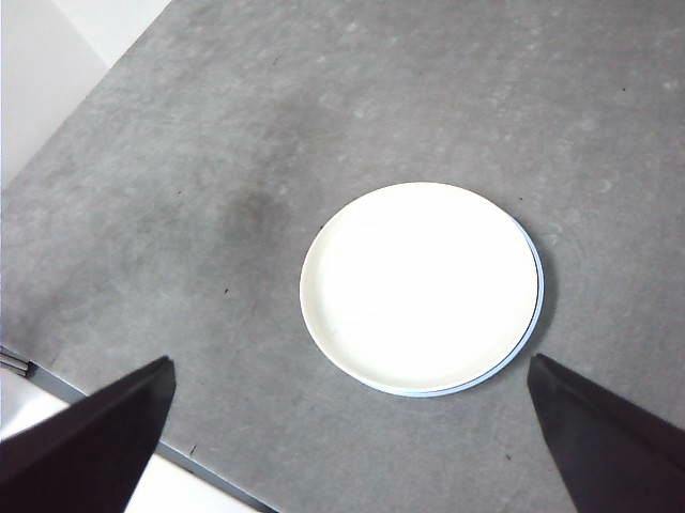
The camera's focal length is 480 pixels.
(1) please estimate depth for the white plate at 416,283
In cm, please.
Solution: The camera is 44 cm from the white plate at 416,283.
(2) Give me the depth of the point at 438,28. In cm, please.
Solution: That's 63 cm.
(3) Farther one, the point at 657,348 or the point at 436,232?
Solution: The more distant is the point at 436,232.
(4) Depth to the point at 490,314, please. In cm, please.
Solution: It's roughly 41 cm from the lens.
(5) Between the point at 565,454 and the point at 581,353, which is nearer the lens?
Solution: I'd say the point at 565,454.
(6) What's the distance to the point at 481,55 from the camera position? In cm, please.
Solution: I'd say 58 cm.
